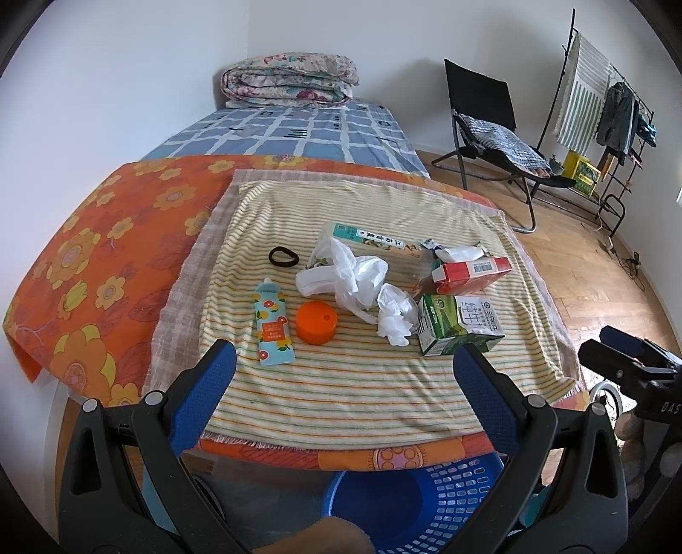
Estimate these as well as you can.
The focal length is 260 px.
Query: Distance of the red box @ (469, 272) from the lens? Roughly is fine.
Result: 288 mm.
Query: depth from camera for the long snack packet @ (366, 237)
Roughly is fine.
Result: 333 mm.
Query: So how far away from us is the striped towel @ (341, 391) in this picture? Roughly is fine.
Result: 249 mm.
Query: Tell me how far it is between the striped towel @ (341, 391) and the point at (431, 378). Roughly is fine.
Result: 104 mm.
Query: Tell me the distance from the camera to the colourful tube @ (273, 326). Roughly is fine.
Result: 279 mm.
